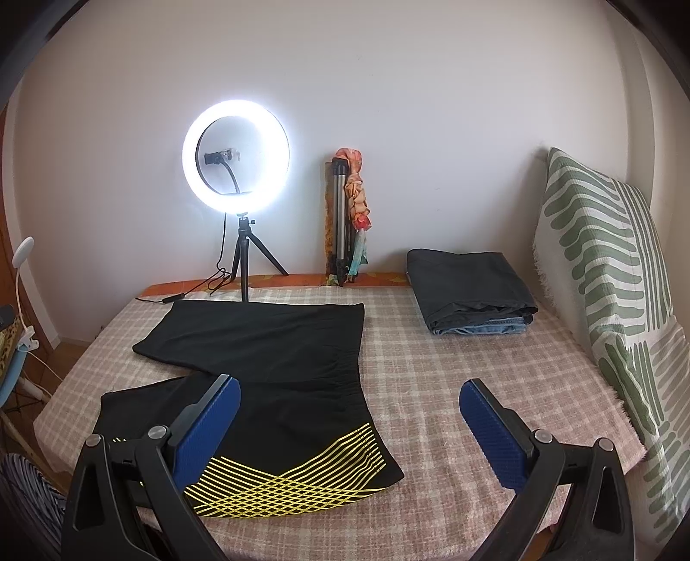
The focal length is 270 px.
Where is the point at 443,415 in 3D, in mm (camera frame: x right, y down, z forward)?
(137, 166, 338)

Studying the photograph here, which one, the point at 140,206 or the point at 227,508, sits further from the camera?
the point at 140,206

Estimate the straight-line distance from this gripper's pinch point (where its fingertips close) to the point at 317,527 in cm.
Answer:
23.0

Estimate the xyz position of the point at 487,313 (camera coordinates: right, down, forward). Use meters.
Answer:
(0.257, 0.026, 0.444)

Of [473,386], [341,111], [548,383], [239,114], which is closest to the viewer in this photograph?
[473,386]

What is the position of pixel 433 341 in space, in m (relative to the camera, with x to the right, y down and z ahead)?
(0.161, 0.079, 0.479)

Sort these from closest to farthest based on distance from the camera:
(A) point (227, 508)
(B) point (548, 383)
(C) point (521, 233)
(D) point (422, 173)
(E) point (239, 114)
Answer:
(A) point (227, 508)
(B) point (548, 383)
(E) point (239, 114)
(D) point (422, 173)
(C) point (521, 233)

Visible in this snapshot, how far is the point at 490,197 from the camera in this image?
2.011ft

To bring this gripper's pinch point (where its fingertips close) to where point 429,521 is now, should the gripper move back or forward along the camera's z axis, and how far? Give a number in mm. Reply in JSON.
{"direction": "forward", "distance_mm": 79}

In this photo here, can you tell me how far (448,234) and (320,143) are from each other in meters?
0.405

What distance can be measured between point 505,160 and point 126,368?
1.032m

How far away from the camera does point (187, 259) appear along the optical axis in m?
0.701

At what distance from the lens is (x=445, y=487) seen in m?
0.244

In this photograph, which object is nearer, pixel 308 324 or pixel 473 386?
pixel 473 386

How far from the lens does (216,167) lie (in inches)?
20.72

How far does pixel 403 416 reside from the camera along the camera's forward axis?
34.3 centimetres

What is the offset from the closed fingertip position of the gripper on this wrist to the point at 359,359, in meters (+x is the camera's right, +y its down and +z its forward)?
(0.017, 0.061, 0.296)

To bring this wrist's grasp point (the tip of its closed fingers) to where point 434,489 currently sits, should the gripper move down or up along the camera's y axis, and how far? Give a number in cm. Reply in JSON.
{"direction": "down", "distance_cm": 19.0}

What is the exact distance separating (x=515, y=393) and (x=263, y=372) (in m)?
0.413

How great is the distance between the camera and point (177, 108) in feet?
1.487

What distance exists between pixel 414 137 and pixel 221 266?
63.0 centimetres

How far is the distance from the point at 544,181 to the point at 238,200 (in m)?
0.836

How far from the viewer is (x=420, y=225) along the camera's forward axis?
660 mm

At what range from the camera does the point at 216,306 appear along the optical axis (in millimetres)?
571

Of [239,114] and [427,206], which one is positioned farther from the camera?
[427,206]

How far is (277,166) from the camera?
0.478 meters

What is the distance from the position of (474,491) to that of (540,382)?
0.803 ft
